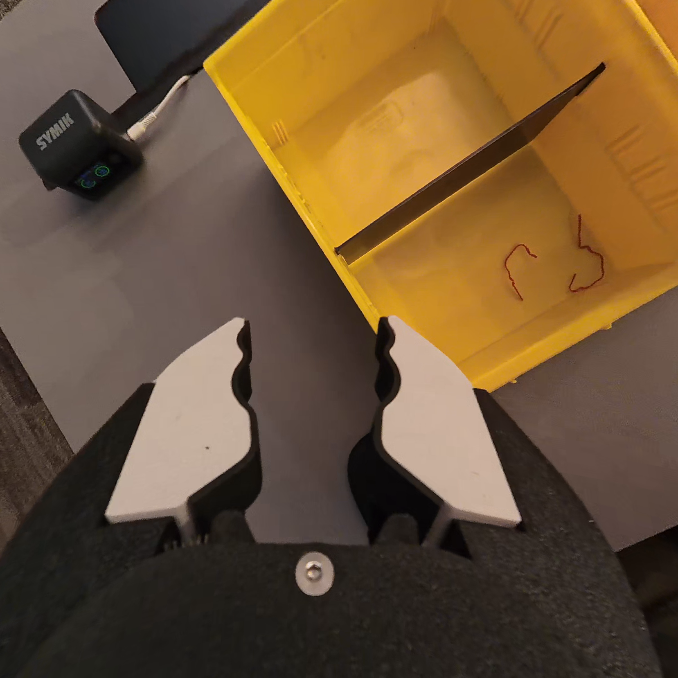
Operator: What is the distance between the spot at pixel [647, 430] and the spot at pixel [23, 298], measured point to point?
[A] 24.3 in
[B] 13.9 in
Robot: A
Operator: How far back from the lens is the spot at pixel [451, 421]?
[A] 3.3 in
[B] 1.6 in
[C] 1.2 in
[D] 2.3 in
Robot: A
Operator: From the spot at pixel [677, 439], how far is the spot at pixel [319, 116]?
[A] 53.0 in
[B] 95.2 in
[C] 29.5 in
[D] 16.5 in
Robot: D
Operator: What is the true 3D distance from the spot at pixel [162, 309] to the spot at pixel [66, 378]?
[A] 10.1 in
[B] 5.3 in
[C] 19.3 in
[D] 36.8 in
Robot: B
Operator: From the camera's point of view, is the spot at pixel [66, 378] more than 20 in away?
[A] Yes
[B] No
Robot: B
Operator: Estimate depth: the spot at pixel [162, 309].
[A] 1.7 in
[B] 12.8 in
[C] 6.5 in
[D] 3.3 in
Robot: B
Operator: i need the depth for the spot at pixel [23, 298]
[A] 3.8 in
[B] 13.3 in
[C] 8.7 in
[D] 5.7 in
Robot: B
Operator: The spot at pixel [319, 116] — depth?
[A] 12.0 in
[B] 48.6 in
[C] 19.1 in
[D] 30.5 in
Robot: A
